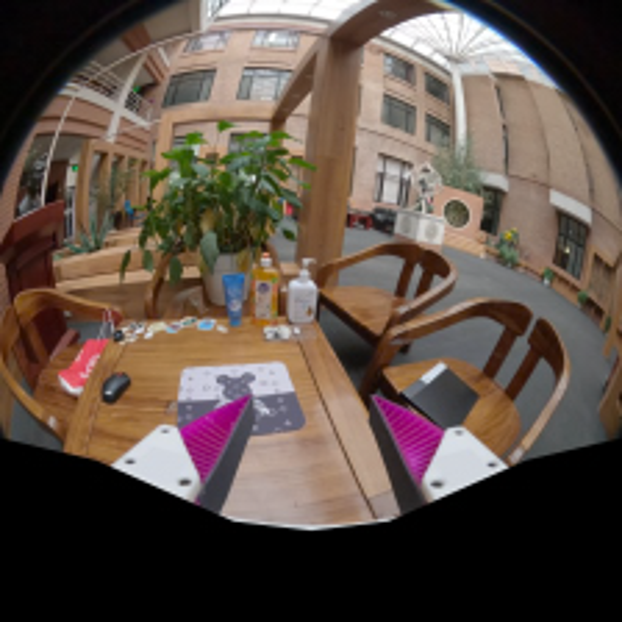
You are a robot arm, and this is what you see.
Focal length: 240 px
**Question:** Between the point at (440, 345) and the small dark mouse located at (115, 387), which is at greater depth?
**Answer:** The point at (440, 345).

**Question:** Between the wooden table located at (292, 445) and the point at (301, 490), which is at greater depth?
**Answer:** The wooden table located at (292, 445).

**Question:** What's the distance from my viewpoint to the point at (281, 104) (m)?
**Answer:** 2.783 metres.

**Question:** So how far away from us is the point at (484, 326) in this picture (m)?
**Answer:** 2.178 metres.

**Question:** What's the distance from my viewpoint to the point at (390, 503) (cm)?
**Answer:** 27.8 centimetres.

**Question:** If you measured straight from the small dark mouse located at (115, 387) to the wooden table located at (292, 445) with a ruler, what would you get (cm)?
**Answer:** 40.9 centimetres.

